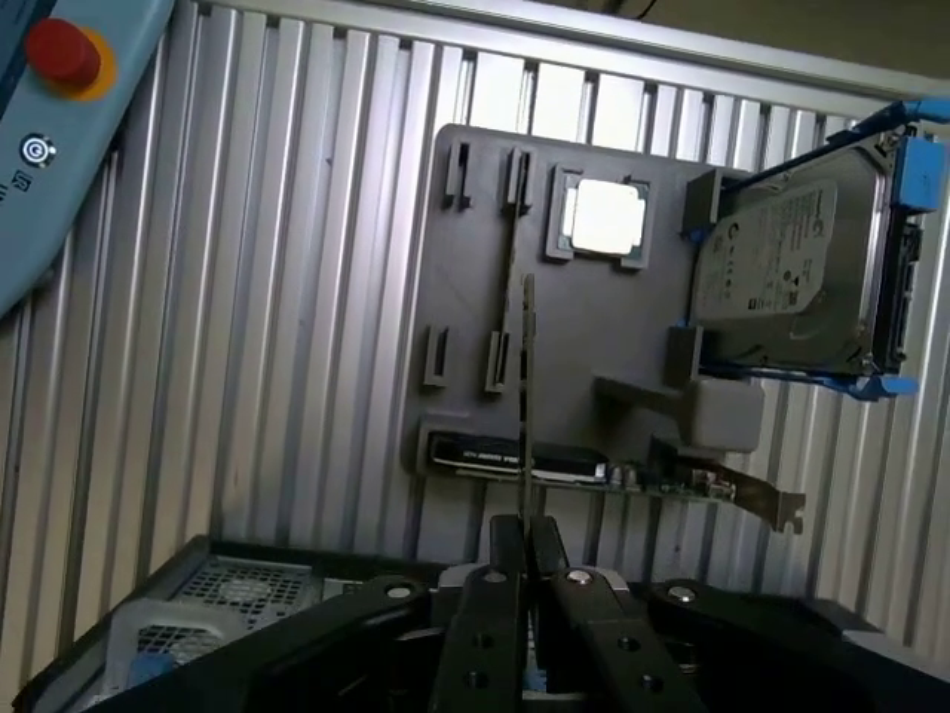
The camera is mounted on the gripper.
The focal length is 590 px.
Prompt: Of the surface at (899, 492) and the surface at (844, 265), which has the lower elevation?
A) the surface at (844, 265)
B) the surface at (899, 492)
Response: B

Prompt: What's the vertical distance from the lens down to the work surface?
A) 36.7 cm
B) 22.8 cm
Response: A

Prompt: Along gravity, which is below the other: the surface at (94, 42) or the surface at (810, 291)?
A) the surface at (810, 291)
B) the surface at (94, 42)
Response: B

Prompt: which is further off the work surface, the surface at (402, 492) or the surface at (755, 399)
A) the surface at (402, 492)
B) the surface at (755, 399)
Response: B

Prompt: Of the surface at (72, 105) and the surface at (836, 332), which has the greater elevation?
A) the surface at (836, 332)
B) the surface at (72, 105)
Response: A

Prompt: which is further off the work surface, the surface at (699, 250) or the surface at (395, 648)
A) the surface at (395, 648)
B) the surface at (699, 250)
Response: A

